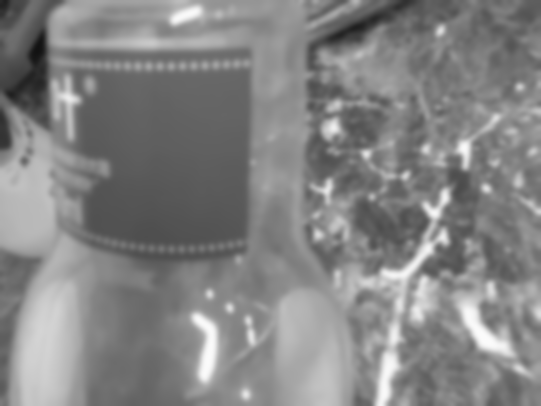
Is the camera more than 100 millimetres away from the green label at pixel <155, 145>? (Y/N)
N

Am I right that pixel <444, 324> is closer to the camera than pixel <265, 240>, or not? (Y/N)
N

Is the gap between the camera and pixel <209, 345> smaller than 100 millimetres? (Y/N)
Y

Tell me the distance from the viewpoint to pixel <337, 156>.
240 millimetres

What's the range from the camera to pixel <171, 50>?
51 millimetres

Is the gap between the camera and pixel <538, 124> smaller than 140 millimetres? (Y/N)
N

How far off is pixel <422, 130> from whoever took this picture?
235 millimetres

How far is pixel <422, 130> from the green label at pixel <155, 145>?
201 millimetres

